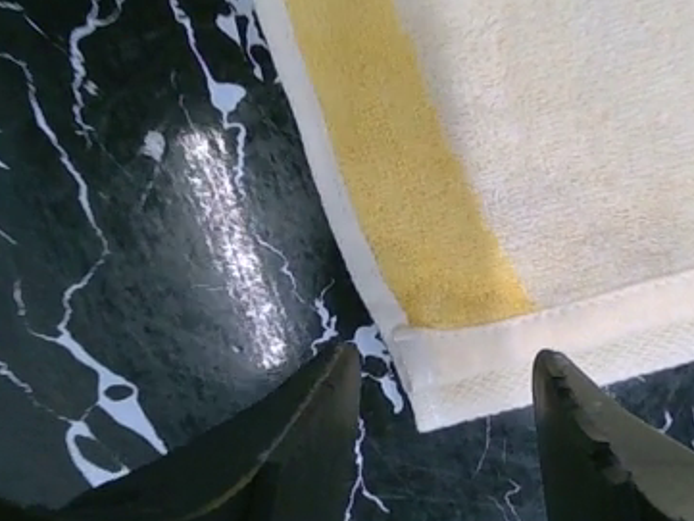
nearest to cam (the towel at column 644, row 56|point column 123, row 212): The towel at column 644, row 56
dist point column 631, row 122 to the towel at column 644, row 56: 0.6 inches
point column 18, row 273 depth estimate: 7.7 inches
point column 658, row 412 → point column 583, row 175 length: 2.9 inches
depth of point column 631, row 122: 6.6 inches
depth to point column 485, row 356: 7.3 inches
sensor-to-point column 212, row 331 distance: 7.8 inches
